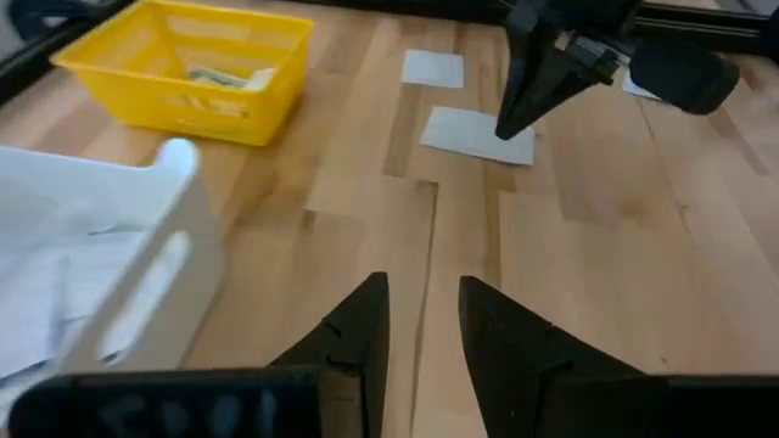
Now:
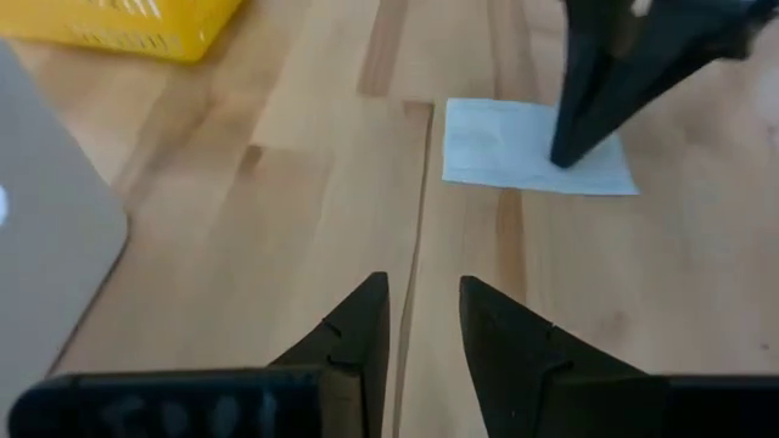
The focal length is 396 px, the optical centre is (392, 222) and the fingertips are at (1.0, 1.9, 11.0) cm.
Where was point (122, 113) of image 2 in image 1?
[213, 184]
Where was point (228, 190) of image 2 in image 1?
[293, 243]
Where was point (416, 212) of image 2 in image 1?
[426, 263]
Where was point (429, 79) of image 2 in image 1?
[435, 166]
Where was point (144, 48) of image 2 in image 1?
[227, 136]
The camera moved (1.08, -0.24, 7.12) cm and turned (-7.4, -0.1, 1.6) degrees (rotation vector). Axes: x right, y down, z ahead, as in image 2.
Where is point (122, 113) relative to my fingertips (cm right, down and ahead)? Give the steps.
Match in image 1: (213, 184)
Lens distortion: small
With the camera's turn undone = (213, 184) rotated by (7.4, 0.1, -1.6) degrees = (208, 137)
Disparity in x = 208 − 122 = 86 px
Pixels from centre = 208 − 392 = -184 px
Depth = (focal length × move right − pixels from centre × move ahead) / disparity = (396 × 1.08 − (-184) × 7.12) / 86 = (427.68 − (-1310.08)) / 86 = 1737.76 / 86 = 20.2 cm
Right of the camera ≈ -14.0 cm
Down from the camera ≈ -5.6 cm
Offset = (right, down, depth) − fingertips = (-14.0, -5.6, 20.2) − (1.0, 1.9, 11.0) = (-15.0, -7.5, 9.2) cm
Is that point where the fingertips would close? no
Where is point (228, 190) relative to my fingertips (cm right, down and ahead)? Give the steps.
Match in image 1: (293, 243)
Lens distortion: small
With the camera's turn undone = (293, 243) rotated by (7.4, 0.1, -1.6) degrees = (294, 195)
Disparity in x = 294 − 228 = 66 px
Pixels from centre = 294 − 392 = -98 px
Depth = (focal length × move right − pixels from centre × move ahead) / disparity = (396 × 1.08 − (-98) × 7.12) / 66 = (427.68 − (-697.76)) / 66 = 1125.44 / 66 = 17.1 cm
Right of the camera = (x − centre x) × depth / focal length = (228 − 392) × 17.1 / 396 = -7.1 cm
Down from the camera = (y − centre y) × depth / focal length = (190 − 222) × 17.1 / 396 = -1.4 cm
Offset = (right, down, depth) − fingertips = (-7.1, -1.4, 17.1) − (1.0, 1.9, 11.0) = (-8.1, -3.3, 6.1) cm
Is that point where the fingertips would close? no
